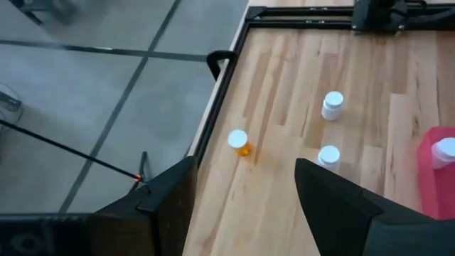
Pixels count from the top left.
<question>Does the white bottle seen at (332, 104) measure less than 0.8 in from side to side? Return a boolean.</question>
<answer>false</answer>
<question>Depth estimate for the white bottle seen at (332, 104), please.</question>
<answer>roughly 19.5 in</answer>
